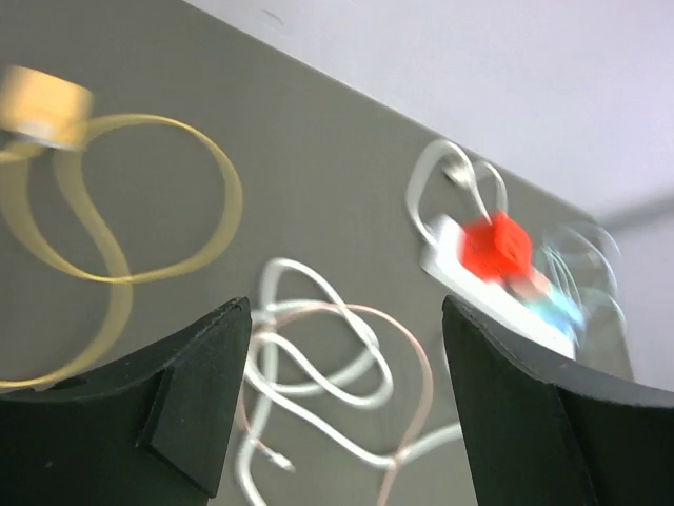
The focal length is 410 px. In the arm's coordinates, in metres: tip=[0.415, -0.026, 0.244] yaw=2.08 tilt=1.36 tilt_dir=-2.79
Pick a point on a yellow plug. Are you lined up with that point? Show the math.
Yellow plug: at (45, 108)
Spot straight below the gripper: (177, 381)
Offset right in the picture ≈ -0.133 m
Offset up in the picture ≈ 0.173 m
Picture right, in the arm's axes = (cos(yaw), sin(yaw)) = (cos(2.08), sin(2.08)) = (-0.487, 0.873)
Picture up, in the arm's axes = (-sin(yaw), cos(yaw)) = (-0.873, -0.487)
Move = offset right × picture right + offset up × picture up = -0.133 × (-0.487, 0.873) + 0.173 × (-0.873, -0.487) = (-0.086, -0.200) m
Target = tip + move = (0.415, -0.026) + (-0.086, -0.200) = (0.329, -0.226) m
Distance to move = √((-0.086)² + (-0.200)²) = 0.218 m
Lined up (within 0.02 m)? 0.218 ≥ 0.02, so no
